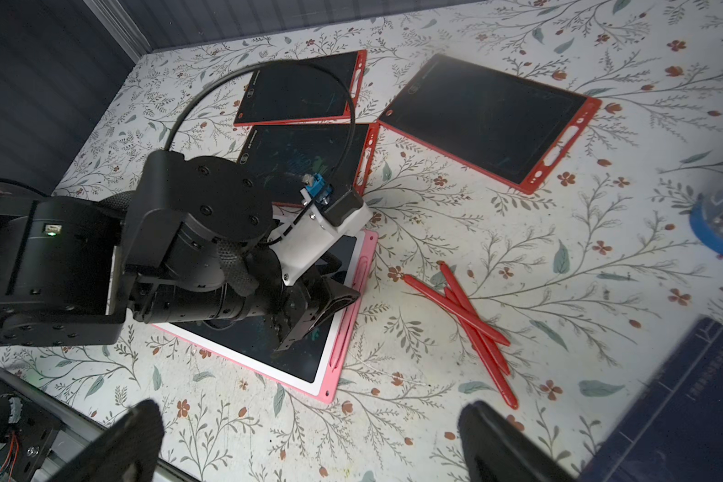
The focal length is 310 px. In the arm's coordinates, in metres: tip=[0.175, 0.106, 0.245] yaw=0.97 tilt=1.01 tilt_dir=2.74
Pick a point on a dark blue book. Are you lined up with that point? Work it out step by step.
Dark blue book: pixel (681, 462)
Where the gripper would land if it went straight down: (393, 427)
Gap right in the image: about 0.198 m
Gap up in the image: about -0.020 m
Image right, in the arm's axes = (cos(yaw), sin(yaw)) = (cos(0.97), sin(0.97)) = (0.565, 0.825)
Image up, in the arm's axes = (-sin(yaw), cos(yaw)) = (-0.825, 0.565)
Move = gap right * image right + gap up * image up = 0.198 * (0.565, 0.825) + (-0.020) * (-0.825, 0.565) = (0.128, 0.152) m
New position = tip + move = (0.175, 0.106) + (0.128, 0.152) = (0.303, 0.258) m
Distance to move = sqrt(0.128^2 + 0.152^2) = 0.199 m
Lined up (within 0.02 m)? 0.199 >= 0.02, so no
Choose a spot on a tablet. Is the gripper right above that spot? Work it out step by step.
Tablet: pixel (495, 119)
Where the gripper would land if it went straight down: (393, 427)
Gap right in the image: about 0.166 m
Gap up in the image: about 0.317 m
Image right, in the arm's axes = (cos(yaw), sin(yaw)) = (cos(0.97), sin(0.97)) = (0.565, 0.825)
Image up, in the arm's axes = (-sin(yaw), cos(yaw)) = (-0.825, 0.565)
Move = gap right * image right + gap up * image up = 0.166 * (0.565, 0.825) + 0.317 * (-0.825, 0.565) = (-0.168, 0.316) m
New position = tip + move = (0.175, 0.106) + (-0.168, 0.316) = (0.007, 0.422) m
Distance to move = sqrt((-0.168)^2 + 0.316^2) = 0.358 m
Lined up (within 0.02 m)? 0.358 >= 0.02, so no
